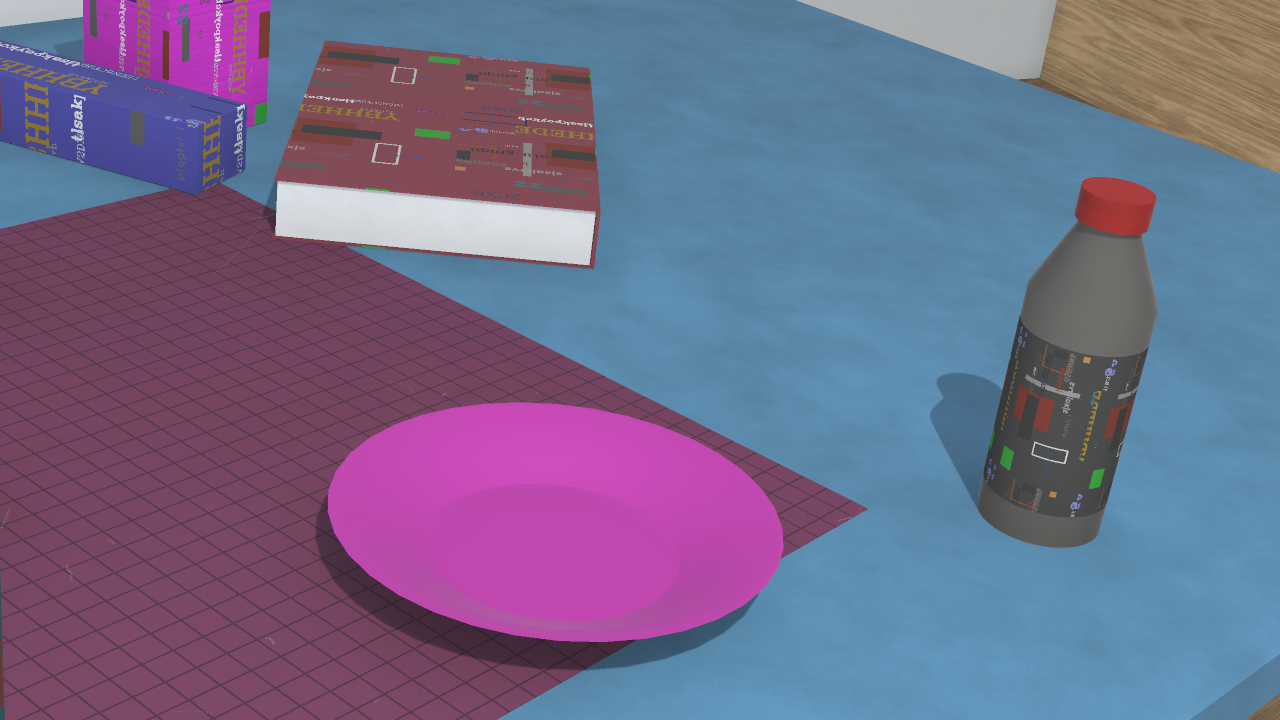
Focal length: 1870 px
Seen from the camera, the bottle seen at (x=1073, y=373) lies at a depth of 29.7 inches.
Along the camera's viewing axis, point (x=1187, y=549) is 31.6 inches out.
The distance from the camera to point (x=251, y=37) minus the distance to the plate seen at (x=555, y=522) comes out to 13.8 inches.
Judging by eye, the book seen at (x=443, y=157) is 40.3 inches from the camera.
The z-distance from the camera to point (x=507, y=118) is 43.1 inches.
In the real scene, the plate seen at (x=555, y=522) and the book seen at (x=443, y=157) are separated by 13.2 inches, point to point.
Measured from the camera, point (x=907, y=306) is 39.5 inches away.
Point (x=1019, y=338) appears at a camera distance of 30.4 inches.
